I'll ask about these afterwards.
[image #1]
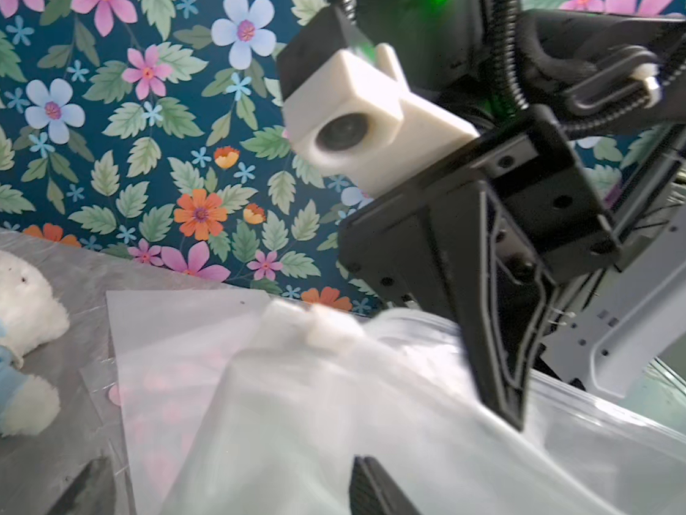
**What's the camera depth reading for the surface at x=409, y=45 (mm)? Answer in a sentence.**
The estimated depth of the surface at x=409, y=45 from the camera is 217 millimeters.

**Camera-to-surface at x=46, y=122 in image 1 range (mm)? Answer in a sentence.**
Measured from the camera, the surface at x=46, y=122 in image 1 is 521 millimeters away.

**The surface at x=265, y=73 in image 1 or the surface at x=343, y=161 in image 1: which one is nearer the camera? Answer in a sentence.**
Of the surface at x=265, y=73 in image 1 and the surface at x=343, y=161 in image 1, the camera is closer to the surface at x=343, y=161 in image 1.

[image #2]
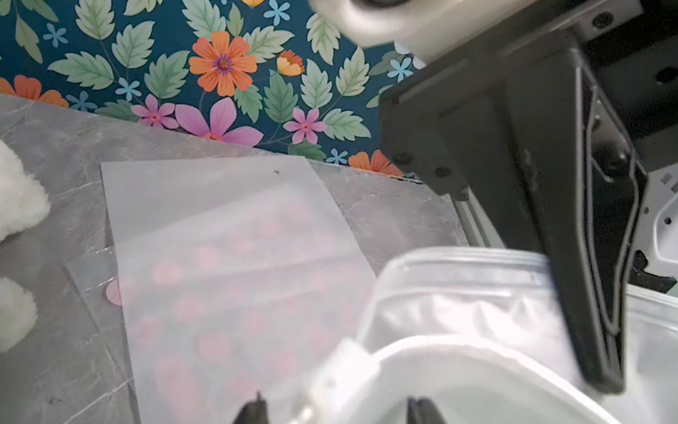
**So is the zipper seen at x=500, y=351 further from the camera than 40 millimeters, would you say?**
Yes

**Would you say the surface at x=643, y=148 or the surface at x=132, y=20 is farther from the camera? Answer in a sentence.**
For the surface at x=643, y=148 versus the surface at x=132, y=20, the deeper object is the surface at x=132, y=20.

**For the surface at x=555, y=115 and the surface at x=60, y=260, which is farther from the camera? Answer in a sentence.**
Between the surface at x=555, y=115 and the surface at x=60, y=260, the object deeper in the scene is the surface at x=60, y=260.

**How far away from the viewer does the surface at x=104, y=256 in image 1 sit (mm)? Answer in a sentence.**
Looking through the camera, the surface at x=104, y=256 in image 1 is about 567 millimeters away.

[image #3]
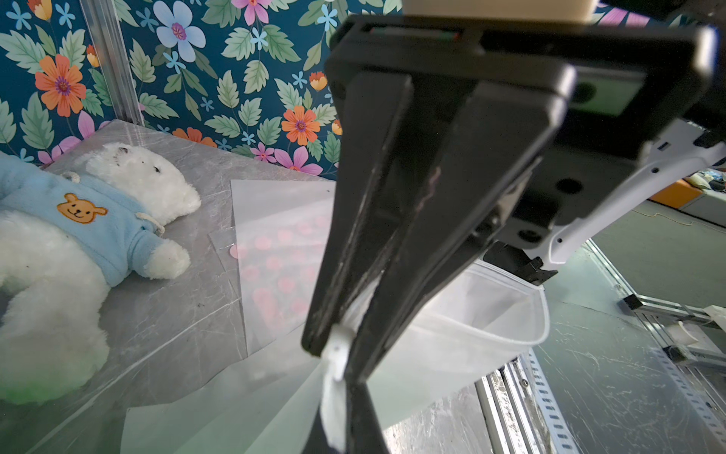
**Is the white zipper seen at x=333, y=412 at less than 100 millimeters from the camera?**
Yes

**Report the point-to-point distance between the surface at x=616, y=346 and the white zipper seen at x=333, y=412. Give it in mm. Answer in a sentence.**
A string stretched from the surface at x=616, y=346 to the white zipper seen at x=333, y=412 would measure 746 millimeters.

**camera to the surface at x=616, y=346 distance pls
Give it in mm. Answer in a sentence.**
The surface at x=616, y=346 is at a depth of 527 millimeters.

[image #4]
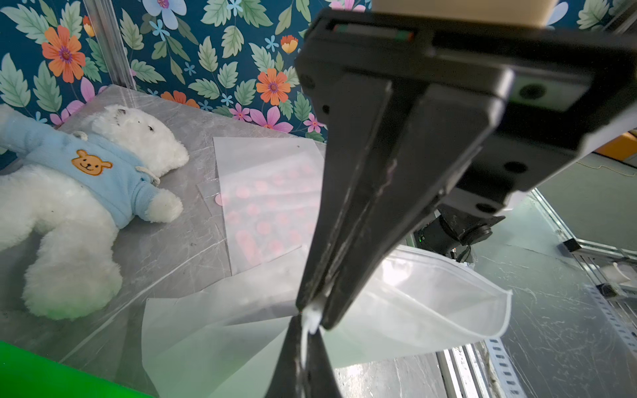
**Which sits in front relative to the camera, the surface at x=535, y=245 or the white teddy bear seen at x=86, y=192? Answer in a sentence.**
Comparing how far the surface at x=535, y=245 and the white teddy bear seen at x=86, y=192 are from the camera, the nearer is the white teddy bear seen at x=86, y=192.

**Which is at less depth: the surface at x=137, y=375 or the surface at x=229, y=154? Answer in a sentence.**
Looking at the surface at x=137, y=375 and the surface at x=229, y=154, what sits nearer the lens is the surface at x=137, y=375.

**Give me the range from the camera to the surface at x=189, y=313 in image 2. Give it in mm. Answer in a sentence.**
The distance from the camera to the surface at x=189, y=313 in image 2 is 434 millimeters.

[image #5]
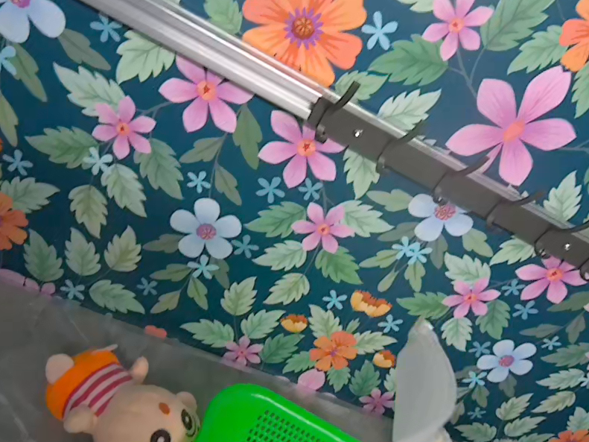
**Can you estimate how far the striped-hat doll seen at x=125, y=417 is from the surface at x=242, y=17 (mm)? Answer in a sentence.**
The estimated distance from the striped-hat doll seen at x=125, y=417 to the surface at x=242, y=17 is 389 millimeters.

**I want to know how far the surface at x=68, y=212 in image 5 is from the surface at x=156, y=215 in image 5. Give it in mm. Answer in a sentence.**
The distance from the surface at x=68, y=212 in image 5 to the surface at x=156, y=215 in image 5 is 108 millimeters.

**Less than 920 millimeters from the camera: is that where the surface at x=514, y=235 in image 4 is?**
Yes

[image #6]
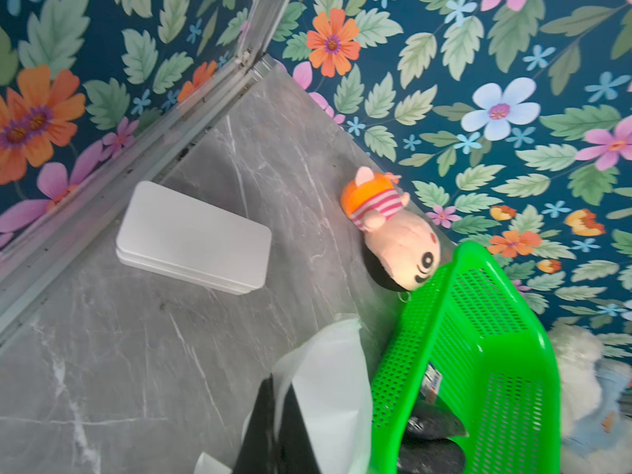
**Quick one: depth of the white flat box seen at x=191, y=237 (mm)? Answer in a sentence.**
The z-distance from the camera to the white flat box seen at x=191, y=237 is 239 millimeters.

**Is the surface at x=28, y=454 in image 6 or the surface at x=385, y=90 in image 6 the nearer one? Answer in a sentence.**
Between the surface at x=28, y=454 in image 6 and the surface at x=385, y=90 in image 6, the one closer to the camera is the surface at x=28, y=454 in image 6.

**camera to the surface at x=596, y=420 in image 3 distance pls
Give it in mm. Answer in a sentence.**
The surface at x=596, y=420 in image 3 has a depth from the camera of 400 millimeters.

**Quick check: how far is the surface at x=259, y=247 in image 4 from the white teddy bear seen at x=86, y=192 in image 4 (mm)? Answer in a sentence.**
Measured in 3D, the distance from the surface at x=259, y=247 in image 4 to the white teddy bear seen at x=86, y=192 in image 4 is 232 millimeters.

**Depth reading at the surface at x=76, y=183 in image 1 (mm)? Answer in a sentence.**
The camera is separated from the surface at x=76, y=183 in image 1 by 572 millimeters.

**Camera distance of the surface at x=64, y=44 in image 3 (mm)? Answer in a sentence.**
From the lens, the surface at x=64, y=44 in image 3 is about 408 millimeters away.

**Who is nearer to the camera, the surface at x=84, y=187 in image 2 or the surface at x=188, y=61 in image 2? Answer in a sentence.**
For the surface at x=84, y=187 in image 2 versus the surface at x=188, y=61 in image 2, closer to the camera is the surface at x=84, y=187 in image 2.

